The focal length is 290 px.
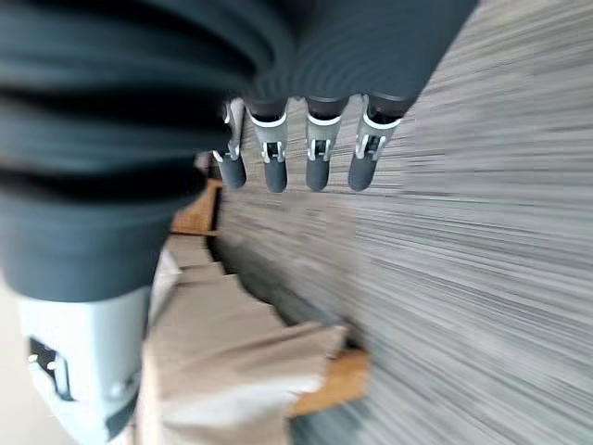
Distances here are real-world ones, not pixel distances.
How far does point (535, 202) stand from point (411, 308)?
0.327 metres

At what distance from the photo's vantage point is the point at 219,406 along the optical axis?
631 millimetres

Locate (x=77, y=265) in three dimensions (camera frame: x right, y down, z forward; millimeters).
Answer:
(-51, 7, 73)

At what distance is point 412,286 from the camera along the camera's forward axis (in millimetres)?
703

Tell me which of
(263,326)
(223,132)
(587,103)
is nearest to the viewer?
(223,132)

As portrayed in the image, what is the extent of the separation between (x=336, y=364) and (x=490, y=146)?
592 mm

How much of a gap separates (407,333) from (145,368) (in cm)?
64.2

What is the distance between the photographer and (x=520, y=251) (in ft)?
1.735

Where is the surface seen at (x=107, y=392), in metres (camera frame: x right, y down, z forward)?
(-0.074, 0.066, 0.125)

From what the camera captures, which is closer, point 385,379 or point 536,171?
point 536,171

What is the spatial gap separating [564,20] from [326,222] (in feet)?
2.173

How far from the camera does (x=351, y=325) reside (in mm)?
850

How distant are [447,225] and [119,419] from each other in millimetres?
672

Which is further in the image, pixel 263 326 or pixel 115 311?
pixel 263 326

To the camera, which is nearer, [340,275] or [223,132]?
[223,132]

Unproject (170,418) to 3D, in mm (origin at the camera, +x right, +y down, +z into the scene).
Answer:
(-228, 370, 596)

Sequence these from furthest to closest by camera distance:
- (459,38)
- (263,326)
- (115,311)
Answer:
(263,326), (459,38), (115,311)

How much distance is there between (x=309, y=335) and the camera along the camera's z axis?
77.5 cm

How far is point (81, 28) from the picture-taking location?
42 millimetres

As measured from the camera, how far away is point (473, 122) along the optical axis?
593 mm

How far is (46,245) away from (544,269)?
66.4 cm

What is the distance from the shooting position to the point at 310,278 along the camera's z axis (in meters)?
1.007

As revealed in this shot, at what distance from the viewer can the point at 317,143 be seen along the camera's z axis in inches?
5.71
